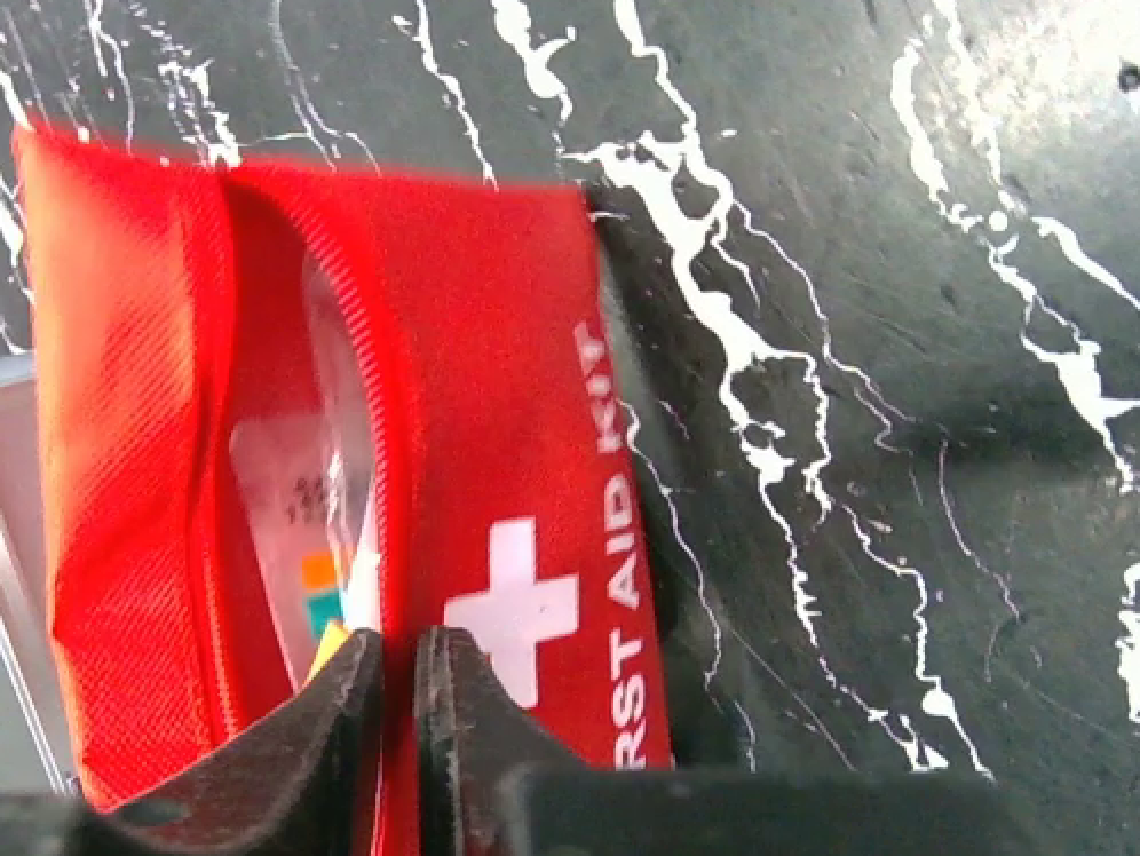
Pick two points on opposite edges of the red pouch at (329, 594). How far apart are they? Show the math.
Actual span ≈ 12.1 cm
Edges: (51, 624), (645, 561)
Span in the image = √((645 − 51)² + (624 − 561)²) = 597 px
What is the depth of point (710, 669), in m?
0.25
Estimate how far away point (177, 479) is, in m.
0.16
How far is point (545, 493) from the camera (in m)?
0.17
